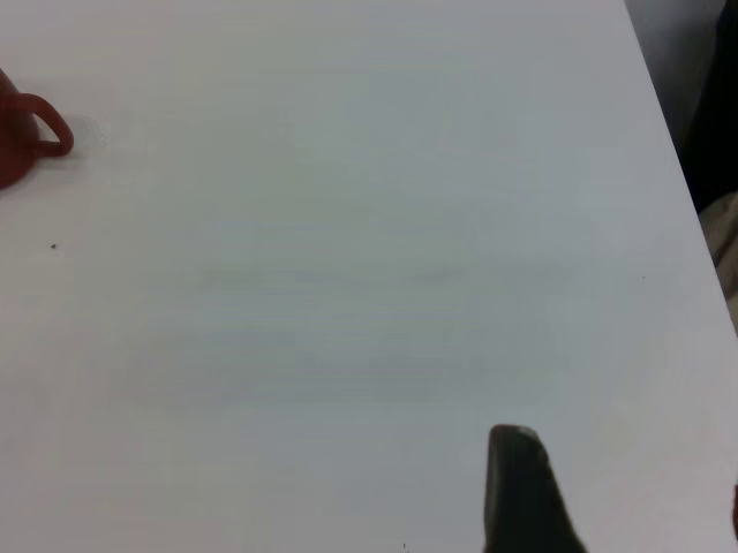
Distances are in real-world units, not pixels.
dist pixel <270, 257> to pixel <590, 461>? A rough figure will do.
0.26 metres

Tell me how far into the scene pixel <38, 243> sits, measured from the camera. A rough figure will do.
0.52 metres

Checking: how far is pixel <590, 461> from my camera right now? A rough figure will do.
0.43 metres

